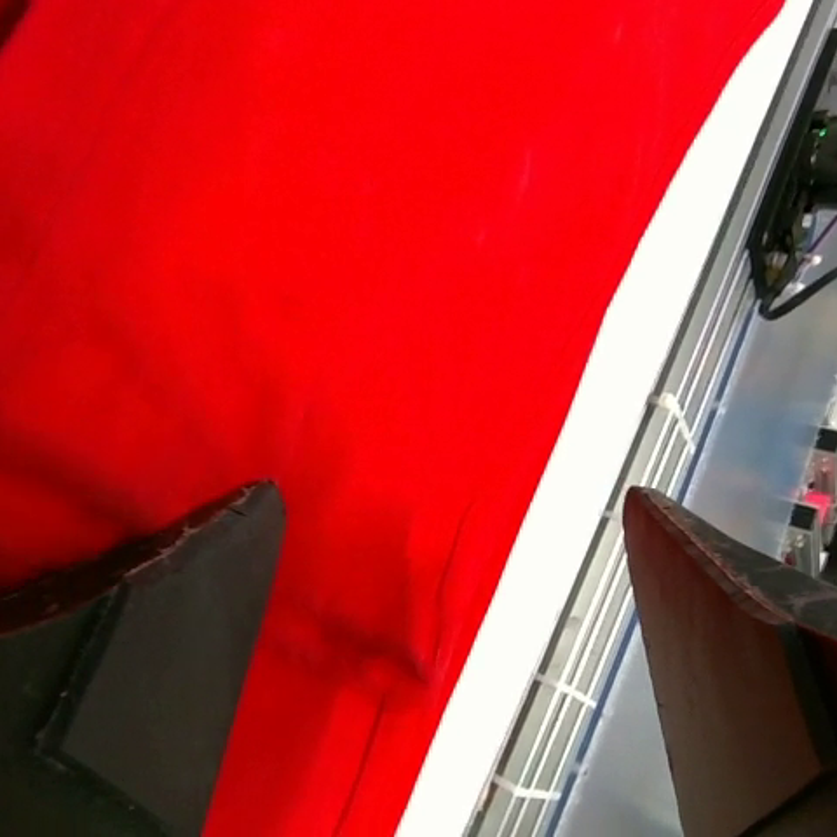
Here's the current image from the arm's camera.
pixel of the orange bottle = Orange bottle not visible
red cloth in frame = Yes
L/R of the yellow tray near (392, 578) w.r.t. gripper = Yellow tray not visible
